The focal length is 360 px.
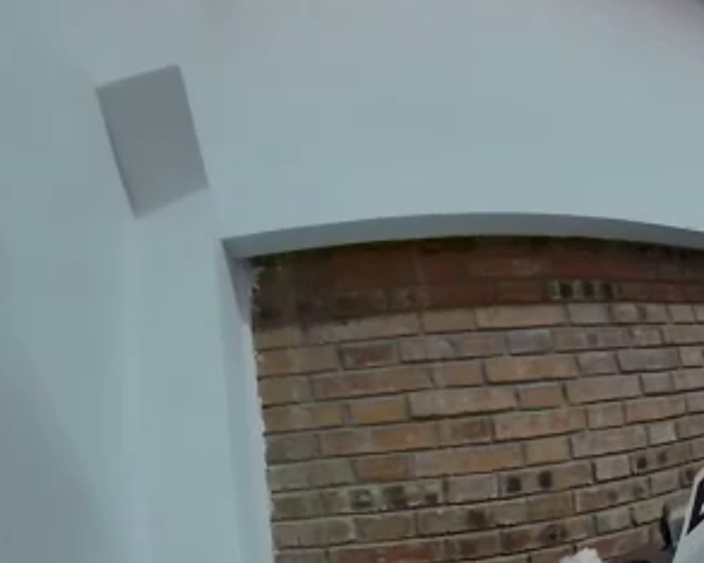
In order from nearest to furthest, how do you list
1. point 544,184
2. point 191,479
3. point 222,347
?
point 191,479, point 222,347, point 544,184

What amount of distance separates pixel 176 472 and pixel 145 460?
5.5cm

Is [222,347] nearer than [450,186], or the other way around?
[222,347]

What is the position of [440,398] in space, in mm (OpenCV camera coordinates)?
(192, 231, 747)

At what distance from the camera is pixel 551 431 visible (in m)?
0.748

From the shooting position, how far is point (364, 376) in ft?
2.448

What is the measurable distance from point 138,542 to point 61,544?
178 millimetres

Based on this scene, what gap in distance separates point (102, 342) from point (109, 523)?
0.248m

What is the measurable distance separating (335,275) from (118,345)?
1.607 ft

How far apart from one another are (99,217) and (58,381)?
0.285m

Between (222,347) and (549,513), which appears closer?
(222,347)

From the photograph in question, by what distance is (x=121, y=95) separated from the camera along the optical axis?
0.548 m

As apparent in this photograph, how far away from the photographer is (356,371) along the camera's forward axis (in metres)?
0.748

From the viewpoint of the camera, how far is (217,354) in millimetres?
525

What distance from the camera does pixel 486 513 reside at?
65.7 cm

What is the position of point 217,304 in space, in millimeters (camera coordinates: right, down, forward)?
(-212, 29, 562)

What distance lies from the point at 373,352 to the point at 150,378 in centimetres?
45.5

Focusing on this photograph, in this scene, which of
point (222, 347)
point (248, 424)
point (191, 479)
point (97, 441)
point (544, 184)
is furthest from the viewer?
point (544, 184)

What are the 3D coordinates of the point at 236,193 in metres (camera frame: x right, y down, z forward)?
(-0.213, -0.178, 0.707)

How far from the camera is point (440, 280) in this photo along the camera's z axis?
0.858m

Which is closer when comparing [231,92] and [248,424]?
[248,424]

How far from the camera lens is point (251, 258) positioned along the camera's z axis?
827 millimetres

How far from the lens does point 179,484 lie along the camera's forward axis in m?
0.429
